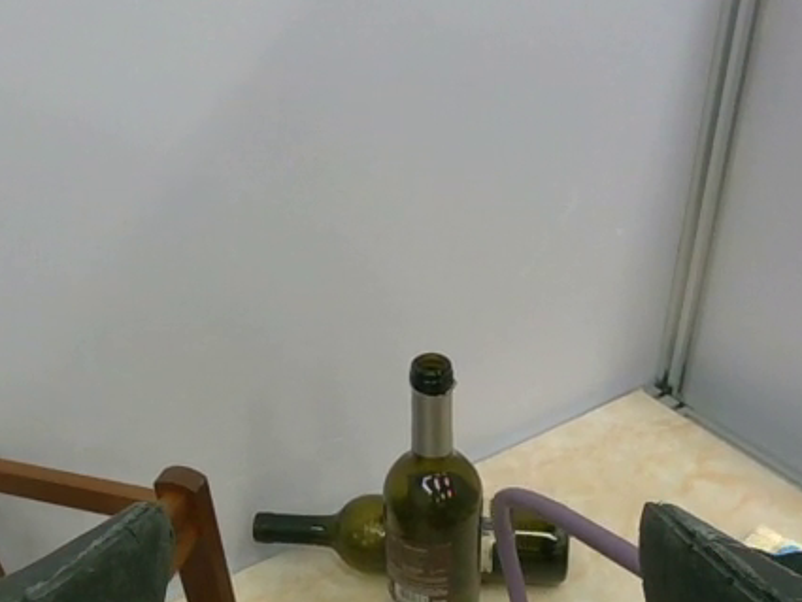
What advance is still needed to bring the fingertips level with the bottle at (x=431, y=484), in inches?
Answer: About 10.0 in along the axis.
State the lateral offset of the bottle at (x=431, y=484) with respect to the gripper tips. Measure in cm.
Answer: About 2.0 cm to the right.
